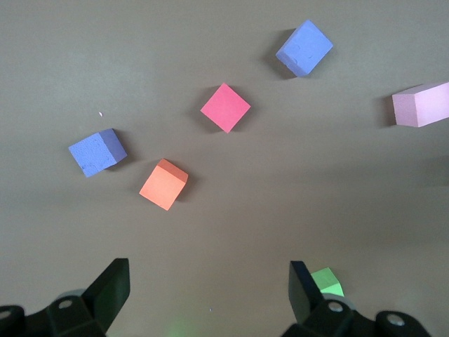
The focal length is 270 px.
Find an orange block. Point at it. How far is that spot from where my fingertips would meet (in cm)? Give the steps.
Where the fingertips would meet: pixel (209, 274), depth ≈ 16.4 cm
Orange block: pixel (165, 182), depth ≈ 47.8 cm
Ahead = object depth − fingertip depth = 47.8 − 16.4 = 31.4 cm
Right of the fingertips ≈ -9.6 cm
Down from the fingertips ≈ -4.2 cm
Total distance = √(ahead² + right² + down²) = √(31.4² + (-9.6)² + (-4.2)²) = 33.1 cm
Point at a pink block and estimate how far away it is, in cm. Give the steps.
Location: (225, 108)
Edge pixels: (211, 96), (239, 119)
Apparent size = √((239 − 211)² + (119 − 96)²) = 36 px
Real size ≈ 6.0 cm
Depth = focal length × real size / apparent size = 270 × 6.0 / 36 = 45.0 cm
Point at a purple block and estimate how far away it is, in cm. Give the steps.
Location: (307, 45)
Edge pixels: (290, 36), (318, 61)
Apparent size = √((318 − 290)² + (61 − 36)²) = 38 px
Real size ≈ 6.1 cm
Depth = focal length × real size / apparent size = 270 × 6.1 / 38 = 43.3 cm
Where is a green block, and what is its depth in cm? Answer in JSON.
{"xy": [325, 279], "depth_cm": 57.2}
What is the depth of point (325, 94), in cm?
50.8
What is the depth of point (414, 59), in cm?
49.8
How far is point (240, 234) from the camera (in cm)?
57.4
